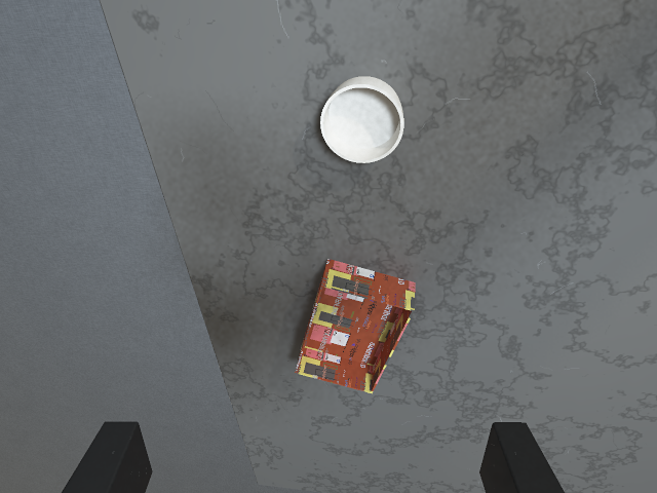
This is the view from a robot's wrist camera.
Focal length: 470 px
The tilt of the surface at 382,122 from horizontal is 0 degrees.
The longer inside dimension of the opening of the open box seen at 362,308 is 11.3 centimetres.
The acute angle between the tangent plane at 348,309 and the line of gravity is 90 degrees.
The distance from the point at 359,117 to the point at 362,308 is 17.4 centimetres.
